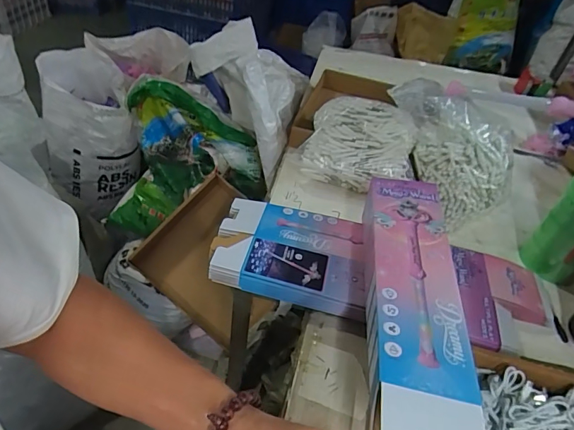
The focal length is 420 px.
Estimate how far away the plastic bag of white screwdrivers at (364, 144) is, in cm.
96.4
